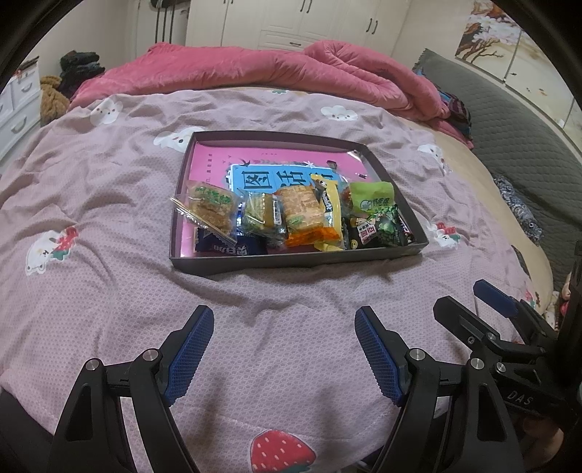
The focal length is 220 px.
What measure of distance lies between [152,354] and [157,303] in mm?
115

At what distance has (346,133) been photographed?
398 mm

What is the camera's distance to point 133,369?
0.059m

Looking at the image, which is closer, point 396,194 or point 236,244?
point 236,244

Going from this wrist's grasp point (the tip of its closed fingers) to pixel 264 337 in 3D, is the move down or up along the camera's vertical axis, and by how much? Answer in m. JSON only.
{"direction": "down", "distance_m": 0.041}

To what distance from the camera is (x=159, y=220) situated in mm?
220

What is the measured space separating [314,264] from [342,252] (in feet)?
0.097

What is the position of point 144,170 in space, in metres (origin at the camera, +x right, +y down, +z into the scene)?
(-0.194, -0.108, 0.250)

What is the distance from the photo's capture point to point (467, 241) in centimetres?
33.6

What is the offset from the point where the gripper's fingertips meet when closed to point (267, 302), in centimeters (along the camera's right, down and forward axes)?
(-1.6, 1.3, 6.4)

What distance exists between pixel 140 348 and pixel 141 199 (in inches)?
7.05

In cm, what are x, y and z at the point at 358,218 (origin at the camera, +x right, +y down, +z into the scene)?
(8.2, -3.6, 24.6)

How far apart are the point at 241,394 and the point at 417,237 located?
0.922 feet

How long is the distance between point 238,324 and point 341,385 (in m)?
0.105

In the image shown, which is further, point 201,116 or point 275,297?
point 201,116

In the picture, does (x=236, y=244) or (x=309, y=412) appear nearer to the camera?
(x=309, y=412)

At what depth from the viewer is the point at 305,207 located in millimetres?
225

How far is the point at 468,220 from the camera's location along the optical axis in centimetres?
36.1

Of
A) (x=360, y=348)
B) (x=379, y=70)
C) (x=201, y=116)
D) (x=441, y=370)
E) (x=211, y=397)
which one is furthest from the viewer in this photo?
(x=379, y=70)

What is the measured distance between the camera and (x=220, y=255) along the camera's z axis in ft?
0.705

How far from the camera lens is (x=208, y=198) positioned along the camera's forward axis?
180 millimetres

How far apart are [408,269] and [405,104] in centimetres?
92.7

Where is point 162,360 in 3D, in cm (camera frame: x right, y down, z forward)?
(-4.6, 4.2, 6.8)

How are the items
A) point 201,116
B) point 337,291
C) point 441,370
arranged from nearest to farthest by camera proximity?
point 441,370
point 337,291
point 201,116

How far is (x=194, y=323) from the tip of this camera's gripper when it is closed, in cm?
5.6

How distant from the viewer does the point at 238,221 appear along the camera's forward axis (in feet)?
0.674

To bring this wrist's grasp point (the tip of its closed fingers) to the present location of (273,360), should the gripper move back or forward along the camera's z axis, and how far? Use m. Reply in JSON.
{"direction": "forward", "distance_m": 0.040}
